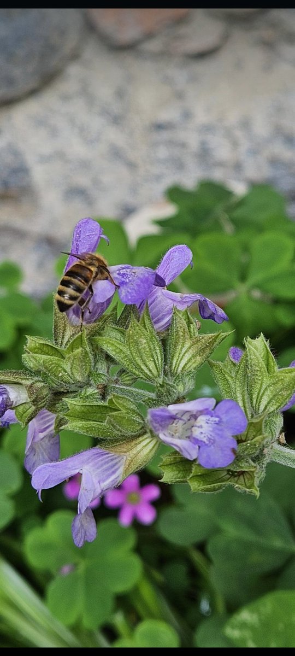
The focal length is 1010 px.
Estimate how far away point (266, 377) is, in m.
0.171
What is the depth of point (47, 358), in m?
0.168
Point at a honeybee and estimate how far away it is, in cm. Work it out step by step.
Position in the image: (81, 281)
Edge pixels: (62, 311), (98, 255)
Apparent size = sqrt((98 - 62)^2 + (311 - 255)^2) = 67 px
True size: about 1.2 cm
Distance from the camera = focal length * true size / apparent size = 1010 * 1.2 / 67 = 18.1 cm
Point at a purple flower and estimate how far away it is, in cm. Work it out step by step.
Position in the image: (119, 273)
Edge pixels: (75, 227), (130, 304)
Apparent size = sqrt((130 - 75)^2 + (304 - 227)^2) = 95 px
True size: about 1.6 cm
Distance from the camera = focal length * true size / apparent size = 1010 * 1.6 / 95 = 17.0 cm
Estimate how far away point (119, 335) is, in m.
0.173
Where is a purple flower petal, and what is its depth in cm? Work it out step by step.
Position in the image: (80, 463)
Edge pixels: (32, 478), (122, 467)
Apparent size = sqrt((122 - 32)^2 + (478 - 467)^2) = 91 px
True size: about 1.5 cm
Distance from the camera = focal length * true size / apparent size = 1010 * 1.5 / 91 = 16.6 cm
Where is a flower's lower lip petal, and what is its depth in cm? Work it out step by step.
Position in the image: (202, 305)
Edge pixels: (163, 291), (227, 317)
Apparent size = sqrt((227 - 163)^2 + (317 - 291)^2) = 69 px
True size: about 1.2 cm
Distance from the camera = focal length * true size / apparent size = 1010 * 1.2 / 69 = 17.6 cm
